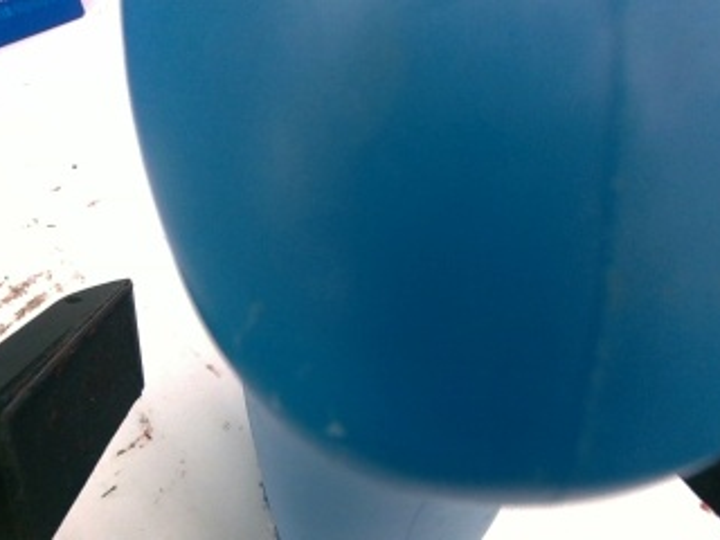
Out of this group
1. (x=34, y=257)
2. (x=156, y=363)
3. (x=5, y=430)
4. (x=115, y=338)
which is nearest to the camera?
(x=5, y=430)

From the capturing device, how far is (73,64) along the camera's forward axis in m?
0.303

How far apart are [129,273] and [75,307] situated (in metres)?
0.140

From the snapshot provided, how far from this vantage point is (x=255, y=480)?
159mm

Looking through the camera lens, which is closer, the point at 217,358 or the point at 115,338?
the point at 115,338

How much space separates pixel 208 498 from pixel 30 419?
0.111m

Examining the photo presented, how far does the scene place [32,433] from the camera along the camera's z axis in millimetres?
59

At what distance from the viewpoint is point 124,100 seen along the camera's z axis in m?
0.283

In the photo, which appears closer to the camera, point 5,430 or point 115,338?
point 5,430

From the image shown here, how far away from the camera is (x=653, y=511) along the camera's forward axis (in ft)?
0.544

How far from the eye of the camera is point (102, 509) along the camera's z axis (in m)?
0.149

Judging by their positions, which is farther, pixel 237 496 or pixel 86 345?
pixel 237 496

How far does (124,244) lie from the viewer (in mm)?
215

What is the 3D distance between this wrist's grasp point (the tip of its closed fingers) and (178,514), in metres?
0.100

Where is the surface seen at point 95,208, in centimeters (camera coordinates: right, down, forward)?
(-12.8, -3.0, 22.7)

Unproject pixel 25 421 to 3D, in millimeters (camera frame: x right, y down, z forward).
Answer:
(-42, 19, 58)

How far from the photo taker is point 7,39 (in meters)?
0.310

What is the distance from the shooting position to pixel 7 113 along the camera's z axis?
0.267 metres

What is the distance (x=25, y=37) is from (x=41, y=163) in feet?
0.471

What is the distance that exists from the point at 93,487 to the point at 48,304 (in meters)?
0.081

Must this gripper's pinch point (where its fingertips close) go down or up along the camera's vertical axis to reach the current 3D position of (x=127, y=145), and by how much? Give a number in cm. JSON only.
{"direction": "up", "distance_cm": 7.5}

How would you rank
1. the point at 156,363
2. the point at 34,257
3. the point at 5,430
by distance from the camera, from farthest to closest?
the point at 34,257, the point at 156,363, the point at 5,430

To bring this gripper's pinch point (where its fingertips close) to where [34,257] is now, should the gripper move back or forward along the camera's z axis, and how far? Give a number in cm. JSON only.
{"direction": "forward", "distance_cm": 9.4}

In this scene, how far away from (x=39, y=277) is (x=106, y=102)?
5.16 inches

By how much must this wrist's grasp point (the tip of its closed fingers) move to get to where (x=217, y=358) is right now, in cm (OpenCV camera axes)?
(-5.5, 2.8, 7.2)

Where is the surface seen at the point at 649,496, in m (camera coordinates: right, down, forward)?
(0.095, 0.075, 0.169)
